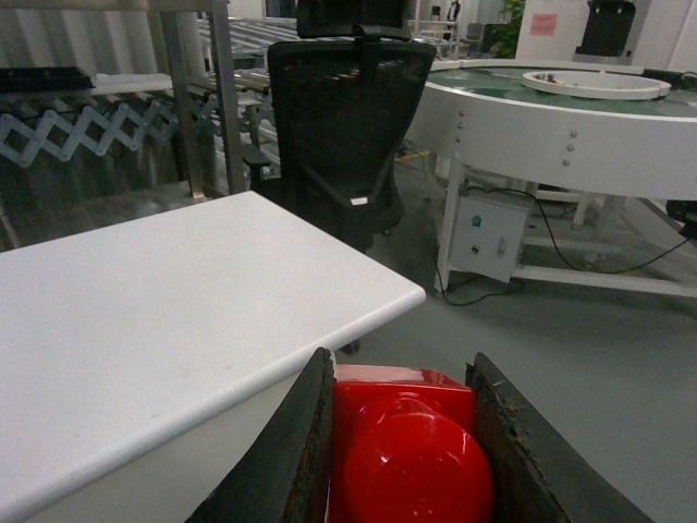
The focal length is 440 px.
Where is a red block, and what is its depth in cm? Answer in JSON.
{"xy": [405, 452], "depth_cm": 7.1}
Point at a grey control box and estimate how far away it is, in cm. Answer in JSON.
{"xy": [490, 233], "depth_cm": 169.8}
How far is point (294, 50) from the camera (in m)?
1.102
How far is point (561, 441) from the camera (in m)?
0.072
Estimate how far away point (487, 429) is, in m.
0.088
